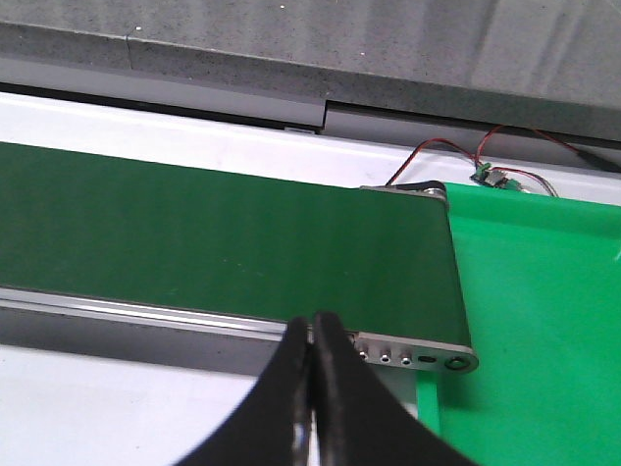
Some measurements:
- camera depth of pixel (348,73) (centimetres): 51.9
- camera depth of pixel (377,271) (centimetres): 35.1
- camera depth of pixel (369,429) (centimetres): 6.9
